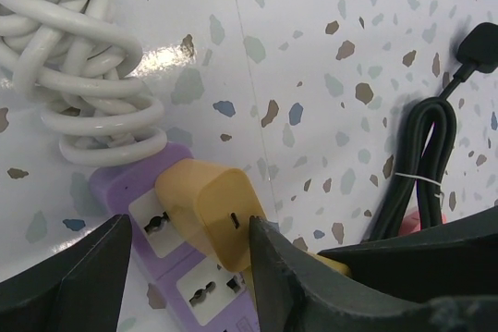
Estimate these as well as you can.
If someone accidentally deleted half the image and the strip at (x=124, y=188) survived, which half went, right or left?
right
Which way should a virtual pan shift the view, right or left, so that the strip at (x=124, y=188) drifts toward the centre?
left
